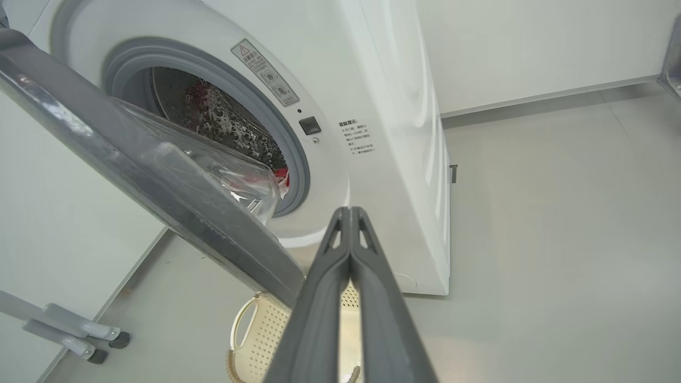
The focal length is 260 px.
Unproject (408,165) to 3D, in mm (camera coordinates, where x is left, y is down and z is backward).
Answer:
(-88, -59, -339)

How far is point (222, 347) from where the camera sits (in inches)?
27.05

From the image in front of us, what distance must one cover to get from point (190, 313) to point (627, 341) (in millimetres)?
1049

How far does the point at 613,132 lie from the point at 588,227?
1.096 feet

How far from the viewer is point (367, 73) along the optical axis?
0.824 feet

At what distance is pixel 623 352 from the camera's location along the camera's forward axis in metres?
0.358

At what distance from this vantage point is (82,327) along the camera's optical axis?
837 millimetres

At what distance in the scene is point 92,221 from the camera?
91.7 cm

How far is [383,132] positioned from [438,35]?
2.063 ft

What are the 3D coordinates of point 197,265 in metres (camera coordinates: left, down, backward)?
(0.564, 0.216, -1.026)

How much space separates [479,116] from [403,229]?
761 millimetres

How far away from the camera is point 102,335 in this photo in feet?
2.780

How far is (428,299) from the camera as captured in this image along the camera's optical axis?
55.1cm

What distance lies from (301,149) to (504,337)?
460 mm

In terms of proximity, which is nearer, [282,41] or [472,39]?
[282,41]

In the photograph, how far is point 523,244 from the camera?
0.543 metres

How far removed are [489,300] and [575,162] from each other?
434 mm

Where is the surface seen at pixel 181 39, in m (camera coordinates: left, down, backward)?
(0.160, -0.173, -0.258)

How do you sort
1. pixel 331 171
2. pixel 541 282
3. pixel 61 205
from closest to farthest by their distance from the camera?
pixel 331 171 < pixel 541 282 < pixel 61 205

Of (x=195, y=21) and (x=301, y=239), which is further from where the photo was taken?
(x=301, y=239)

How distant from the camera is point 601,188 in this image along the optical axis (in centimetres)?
54.8

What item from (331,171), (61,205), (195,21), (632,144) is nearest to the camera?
(195,21)

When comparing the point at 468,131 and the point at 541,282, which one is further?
the point at 468,131
